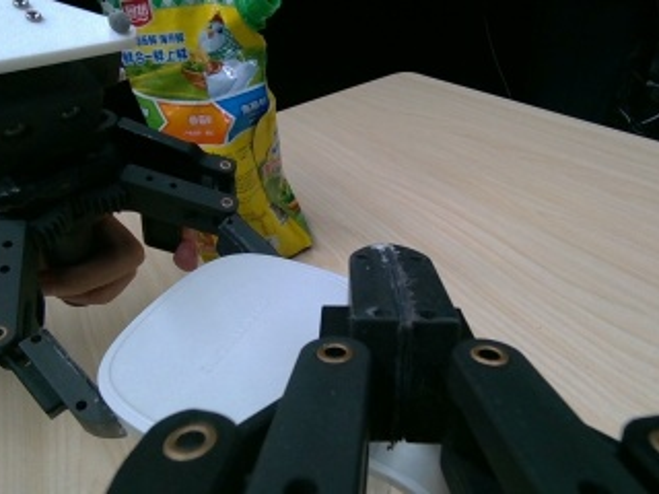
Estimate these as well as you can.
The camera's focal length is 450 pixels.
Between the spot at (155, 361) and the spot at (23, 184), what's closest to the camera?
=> the spot at (155, 361)
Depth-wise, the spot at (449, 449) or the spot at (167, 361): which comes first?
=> the spot at (449, 449)
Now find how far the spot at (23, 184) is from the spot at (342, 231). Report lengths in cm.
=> 24.6 cm
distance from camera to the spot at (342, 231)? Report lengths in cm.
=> 37.7 cm
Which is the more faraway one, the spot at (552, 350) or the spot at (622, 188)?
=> the spot at (622, 188)
